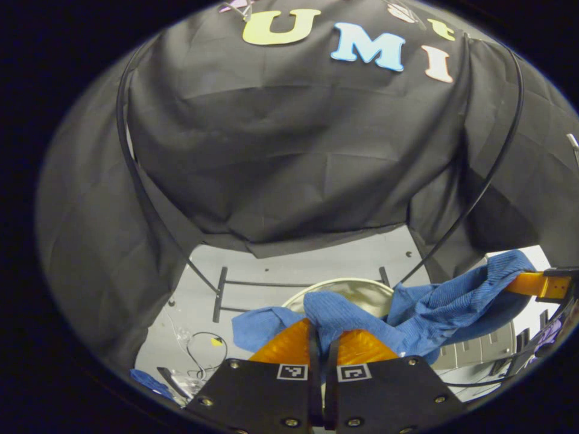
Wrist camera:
Tell me how far it is between the spot at [181, 131] and the spot at [307, 263]. Use centimeters. Tell me briefly.
94.5 centimetres
what depth is the spot at [250, 248] at
Use centimeters. Tell me briefly.
107.2 centimetres.
For this image, determine the depth of the spot at [256, 92]. Use centimeters. Tell me briefly.
Roughly 54.3 centimetres from the viewpoint.
Based on this photo, what's the distance between the spot at [464, 260] and the spot at [250, 248]? Use centimeters. Tell me briefly.
roughly 133.4 centimetres
